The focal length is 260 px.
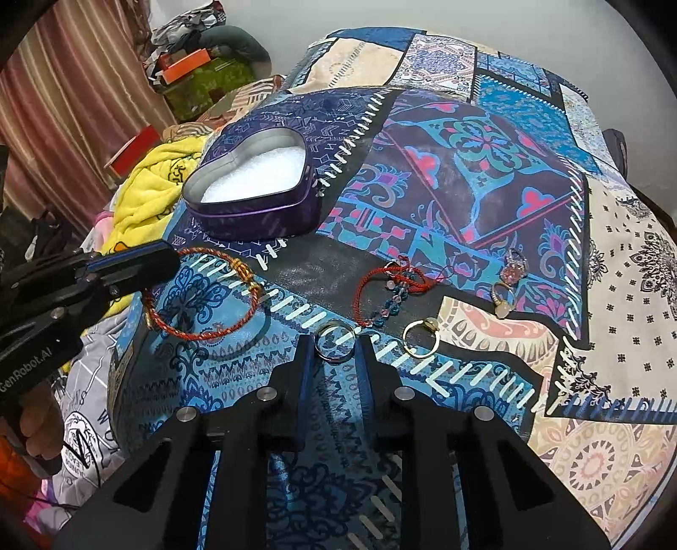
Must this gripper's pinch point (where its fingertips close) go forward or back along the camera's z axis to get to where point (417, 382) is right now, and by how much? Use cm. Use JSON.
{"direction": "back", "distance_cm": 2.1}

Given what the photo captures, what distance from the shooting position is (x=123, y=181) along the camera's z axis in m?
0.803

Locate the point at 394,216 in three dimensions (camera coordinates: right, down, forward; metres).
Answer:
(0.042, -0.041, 0.162)

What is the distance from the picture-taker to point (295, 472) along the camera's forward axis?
91 mm

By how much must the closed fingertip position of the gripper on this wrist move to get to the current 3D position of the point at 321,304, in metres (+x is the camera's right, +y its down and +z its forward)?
(-0.005, -0.024, 0.010)

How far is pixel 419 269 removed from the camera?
0.474 ft

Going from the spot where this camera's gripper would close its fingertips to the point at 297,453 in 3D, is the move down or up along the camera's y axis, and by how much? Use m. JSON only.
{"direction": "down", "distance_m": 0.041}

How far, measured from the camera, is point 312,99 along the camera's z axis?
242 mm

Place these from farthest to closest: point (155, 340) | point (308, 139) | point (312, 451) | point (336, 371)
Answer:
point (308, 139), point (155, 340), point (336, 371), point (312, 451)

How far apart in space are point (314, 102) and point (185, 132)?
756 mm

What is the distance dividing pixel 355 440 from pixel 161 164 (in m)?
0.530

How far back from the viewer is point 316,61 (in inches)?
16.48

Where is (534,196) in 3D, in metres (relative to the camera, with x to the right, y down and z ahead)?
(0.151, -0.061, 0.142)

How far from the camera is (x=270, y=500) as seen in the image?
0.082 m

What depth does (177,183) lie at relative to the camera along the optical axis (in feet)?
1.296

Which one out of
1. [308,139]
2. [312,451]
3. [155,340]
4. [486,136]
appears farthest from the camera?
[308,139]

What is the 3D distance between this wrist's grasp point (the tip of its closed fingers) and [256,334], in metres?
0.040

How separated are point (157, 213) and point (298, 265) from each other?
1.199ft

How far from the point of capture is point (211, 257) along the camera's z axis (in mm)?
161

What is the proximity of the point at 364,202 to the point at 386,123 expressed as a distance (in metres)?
0.095

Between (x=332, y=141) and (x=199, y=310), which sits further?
(x=332, y=141)

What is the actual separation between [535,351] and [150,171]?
1.964 feet

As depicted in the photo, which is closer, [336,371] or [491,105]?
[336,371]

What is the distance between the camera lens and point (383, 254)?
0.491 ft

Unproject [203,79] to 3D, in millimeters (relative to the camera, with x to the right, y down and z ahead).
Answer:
(-700, -1110, 998)

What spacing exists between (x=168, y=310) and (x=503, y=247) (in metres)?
0.223

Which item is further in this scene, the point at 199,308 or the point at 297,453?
the point at 199,308
